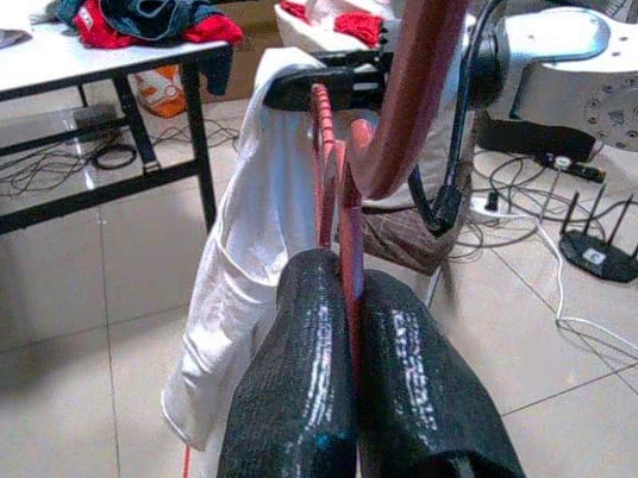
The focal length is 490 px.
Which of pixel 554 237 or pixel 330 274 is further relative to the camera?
pixel 554 237

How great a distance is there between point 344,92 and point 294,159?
0.061 metres

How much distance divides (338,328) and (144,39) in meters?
0.817

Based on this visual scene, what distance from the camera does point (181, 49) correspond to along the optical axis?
765 millimetres

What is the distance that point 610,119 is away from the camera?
28.3cm

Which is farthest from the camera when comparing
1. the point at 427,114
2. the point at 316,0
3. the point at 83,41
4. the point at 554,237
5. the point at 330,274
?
the point at 554,237

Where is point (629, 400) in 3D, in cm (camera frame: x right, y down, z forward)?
(70.7, 36.9, 112.0)

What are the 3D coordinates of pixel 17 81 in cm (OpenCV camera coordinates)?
(-43.1, -22.6, 66.7)

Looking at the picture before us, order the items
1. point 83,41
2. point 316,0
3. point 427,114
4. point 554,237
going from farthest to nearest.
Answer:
point 554,237
point 316,0
point 83,41
point 427,114

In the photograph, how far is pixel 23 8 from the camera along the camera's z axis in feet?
2.693

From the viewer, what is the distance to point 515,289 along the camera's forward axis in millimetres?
1382

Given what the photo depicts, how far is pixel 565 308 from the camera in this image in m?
1.328

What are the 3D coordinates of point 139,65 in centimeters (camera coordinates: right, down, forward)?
(-27.7, -26.7, 73.1)

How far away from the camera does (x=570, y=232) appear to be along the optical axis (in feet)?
5.062

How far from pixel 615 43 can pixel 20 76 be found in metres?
0.734

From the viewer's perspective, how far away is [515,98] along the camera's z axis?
0.986ft

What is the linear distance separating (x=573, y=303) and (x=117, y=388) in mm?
1206

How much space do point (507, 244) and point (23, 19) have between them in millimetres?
1375

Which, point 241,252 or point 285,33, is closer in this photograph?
point 241,252

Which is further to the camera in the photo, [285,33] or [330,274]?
[285,33]

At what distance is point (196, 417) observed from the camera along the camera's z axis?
0.475 metres

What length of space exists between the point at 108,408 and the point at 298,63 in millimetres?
1027

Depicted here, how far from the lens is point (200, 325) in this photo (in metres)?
0.423
